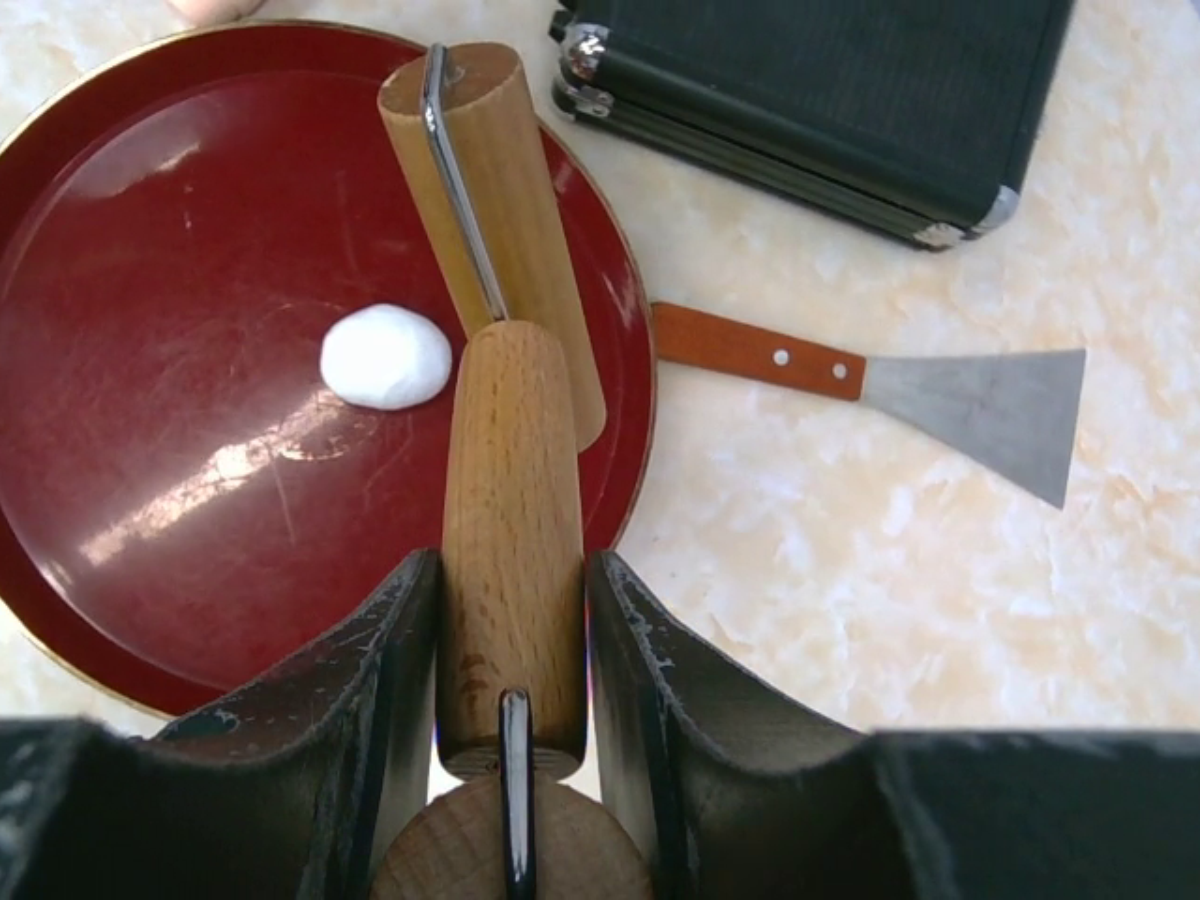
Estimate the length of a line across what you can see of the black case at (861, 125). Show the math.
True size ≈ 19.2 cm
Opposite edges: (589, 125), (1037, 125)
Size in pixels = 1037 - 589 = 448 px
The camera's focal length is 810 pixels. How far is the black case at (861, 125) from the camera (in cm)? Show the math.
Depth = focal length · true size / size in pixels = 810 · 19.2 / 448 = 34.7 cm
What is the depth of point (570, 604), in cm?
12.8
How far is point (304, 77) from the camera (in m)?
0.359
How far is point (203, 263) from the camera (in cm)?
35.6
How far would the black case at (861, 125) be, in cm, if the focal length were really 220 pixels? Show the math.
Depth = focal length · true size / size in pixels = 220 · 19.2 / 448 = 9.4 cm
